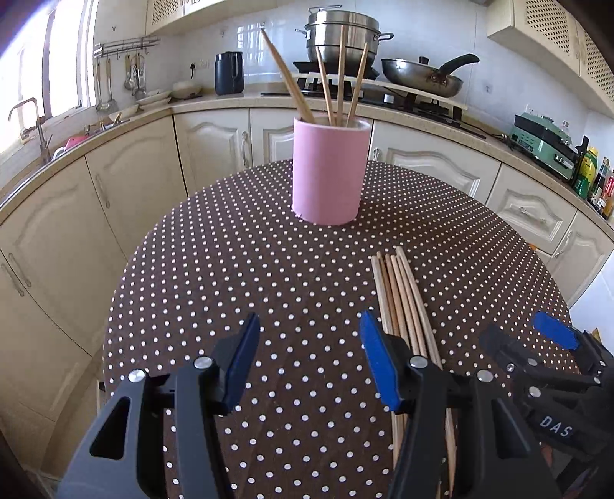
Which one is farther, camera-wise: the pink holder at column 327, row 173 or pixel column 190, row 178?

Pixel column 190, row 178

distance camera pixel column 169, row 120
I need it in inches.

29.4 inches

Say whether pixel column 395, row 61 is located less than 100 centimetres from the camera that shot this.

Yes

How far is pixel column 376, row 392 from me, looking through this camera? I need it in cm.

13.4 centimetres

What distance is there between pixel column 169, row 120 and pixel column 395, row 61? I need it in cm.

91.2 centimetres

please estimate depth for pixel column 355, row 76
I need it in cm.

63.9 centimetres

